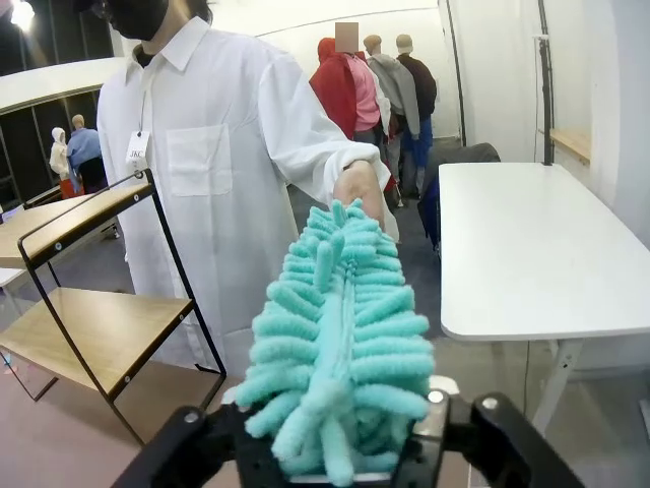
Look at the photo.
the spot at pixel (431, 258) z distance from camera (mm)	2335
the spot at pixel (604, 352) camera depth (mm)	1227
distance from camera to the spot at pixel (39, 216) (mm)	427
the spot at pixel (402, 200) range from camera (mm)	3247
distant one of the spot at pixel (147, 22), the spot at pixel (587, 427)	spot at pixel (587, 427)
